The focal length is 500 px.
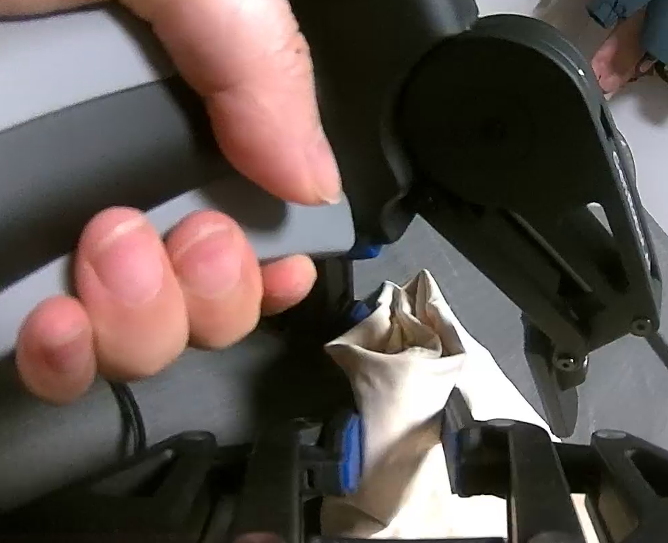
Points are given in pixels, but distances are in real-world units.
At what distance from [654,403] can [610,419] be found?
0.07 metres

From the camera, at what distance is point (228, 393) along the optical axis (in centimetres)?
18.1

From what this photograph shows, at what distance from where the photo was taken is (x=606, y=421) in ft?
0.92

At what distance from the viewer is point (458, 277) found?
30.8 centimetres

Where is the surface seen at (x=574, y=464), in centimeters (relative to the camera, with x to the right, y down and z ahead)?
(4.4, 3.6, 8.0)

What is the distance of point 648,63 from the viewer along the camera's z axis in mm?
1182

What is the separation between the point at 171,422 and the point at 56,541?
0.11m

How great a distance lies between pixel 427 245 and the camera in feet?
1.03

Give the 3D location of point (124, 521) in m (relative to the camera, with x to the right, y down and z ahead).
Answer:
(-0.031, 0.034, 0.060)

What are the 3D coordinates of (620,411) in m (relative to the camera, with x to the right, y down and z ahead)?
(0.195, 0.098, 0.294)

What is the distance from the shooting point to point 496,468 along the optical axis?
92mm

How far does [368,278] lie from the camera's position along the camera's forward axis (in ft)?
0.89

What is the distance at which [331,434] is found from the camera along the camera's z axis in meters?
0.10

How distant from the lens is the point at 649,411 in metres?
0.31
